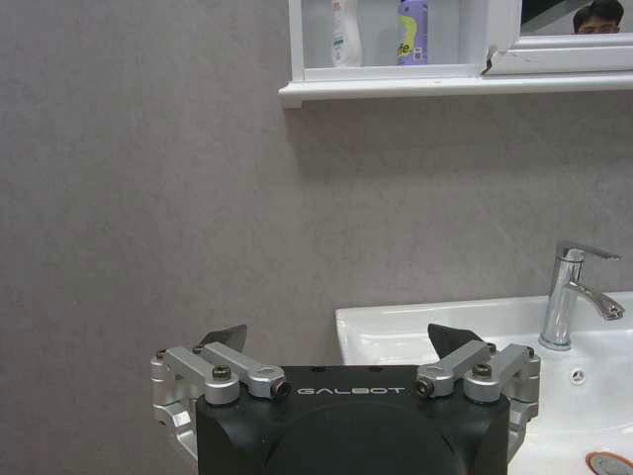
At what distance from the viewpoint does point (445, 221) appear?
71.0 cm

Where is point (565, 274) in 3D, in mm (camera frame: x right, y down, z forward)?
(414, 53, 650)

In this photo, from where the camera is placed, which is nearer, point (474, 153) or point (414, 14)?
point (414, 14)

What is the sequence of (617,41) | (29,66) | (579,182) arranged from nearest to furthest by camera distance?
(617,41) → (29,66) → (579,182)

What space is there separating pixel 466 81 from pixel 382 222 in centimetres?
26.3

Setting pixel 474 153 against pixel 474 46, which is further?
pixel 474 153

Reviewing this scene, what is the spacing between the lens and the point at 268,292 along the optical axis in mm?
723

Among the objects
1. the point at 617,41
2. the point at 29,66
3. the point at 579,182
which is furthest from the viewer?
the point at 579,182

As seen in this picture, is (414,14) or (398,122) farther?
(398,122)

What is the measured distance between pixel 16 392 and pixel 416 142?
870 mm

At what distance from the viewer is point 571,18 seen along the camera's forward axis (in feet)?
1.900

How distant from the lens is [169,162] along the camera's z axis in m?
0.661

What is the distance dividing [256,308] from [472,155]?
47.6 centimetres

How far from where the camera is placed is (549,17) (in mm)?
575

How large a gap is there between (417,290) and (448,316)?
72 mm

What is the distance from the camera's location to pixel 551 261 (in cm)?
73.8

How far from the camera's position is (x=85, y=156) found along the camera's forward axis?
65.0cm

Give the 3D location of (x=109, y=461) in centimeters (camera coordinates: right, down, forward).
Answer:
(-42.0, 44.1, 78.0)

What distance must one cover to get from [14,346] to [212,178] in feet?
1.584

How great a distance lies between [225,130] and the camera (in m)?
0.655

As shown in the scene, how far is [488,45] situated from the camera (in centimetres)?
54.4

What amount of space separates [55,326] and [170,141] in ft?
1.317

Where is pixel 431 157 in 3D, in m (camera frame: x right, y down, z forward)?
(0.199, -0.149, 0.683)
